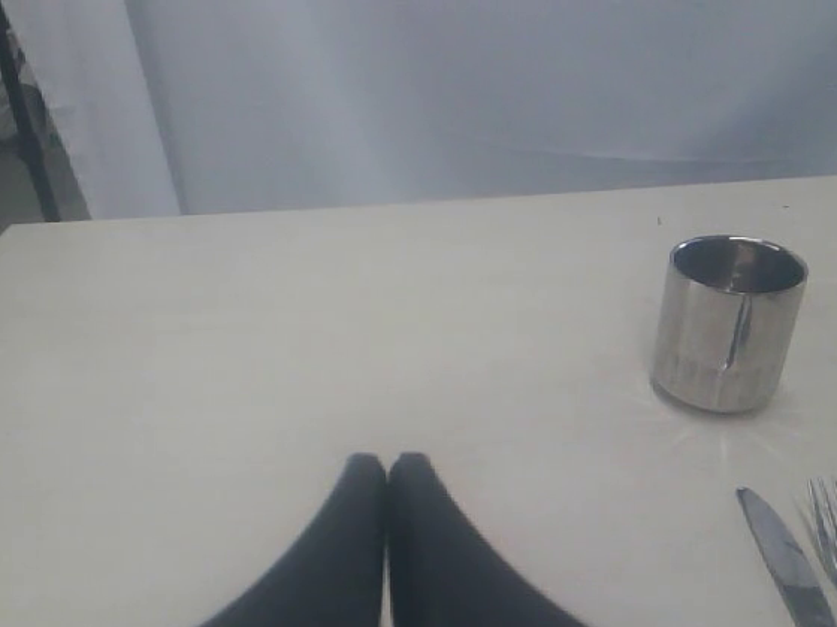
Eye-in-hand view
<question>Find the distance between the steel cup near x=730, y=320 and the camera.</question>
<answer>about 37.6 cm</answer>
